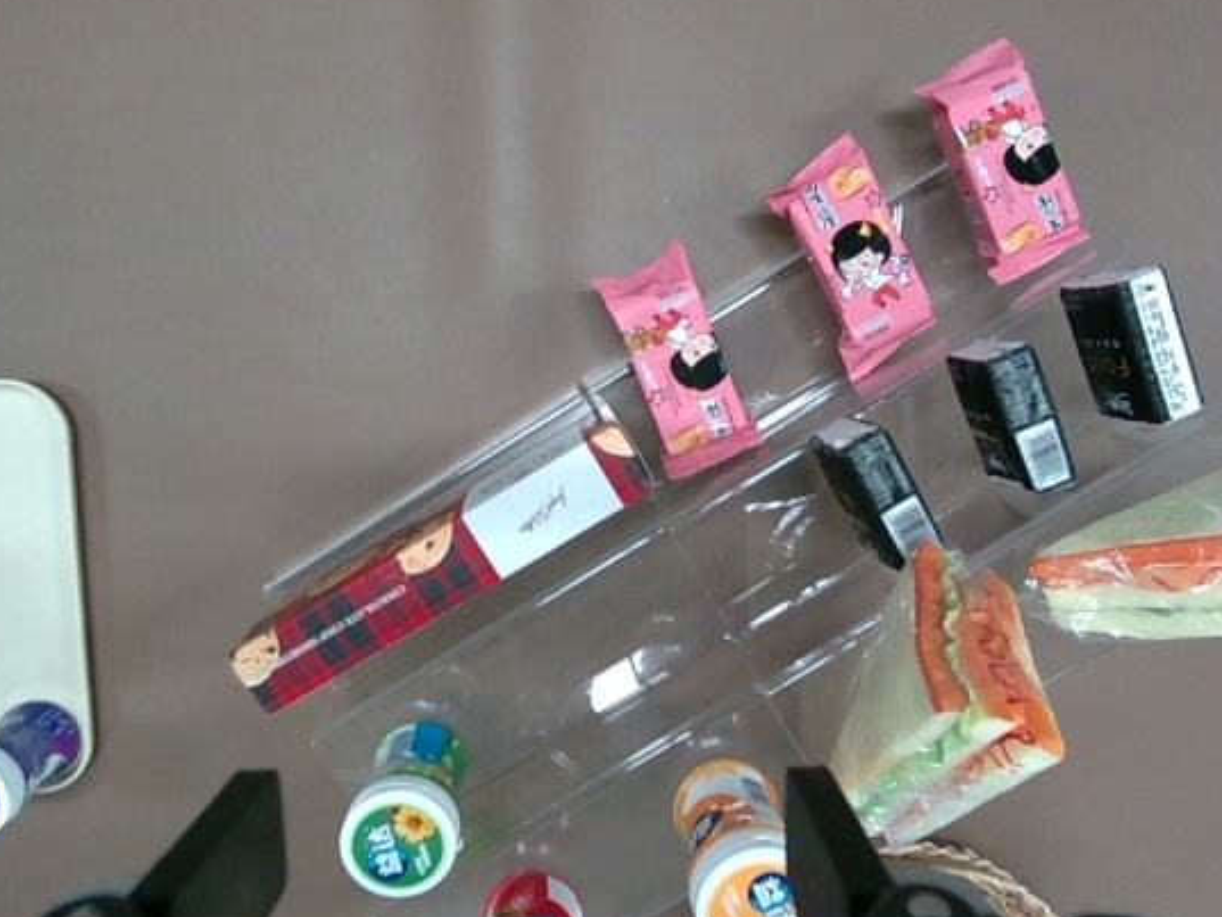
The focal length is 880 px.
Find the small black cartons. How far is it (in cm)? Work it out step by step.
Position in the image: (1022, 412)
Endpoints: (971, 430), (1055, 402)
Apparent size = √((1055 - 971)² + (430 - 402)²) = 89 px
Physical size ≈ 4.2 cm
Distance = focal length · physical size / apparent size = 880 · 4.2 / 89 = 41.5 cm
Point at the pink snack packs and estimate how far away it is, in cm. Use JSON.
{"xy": [852, 258], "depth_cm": 47.9}
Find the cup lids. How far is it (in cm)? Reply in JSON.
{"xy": [397, 838], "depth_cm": 40.8}
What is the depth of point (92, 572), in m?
0.555
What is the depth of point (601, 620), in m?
0.571
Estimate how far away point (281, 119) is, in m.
0.520
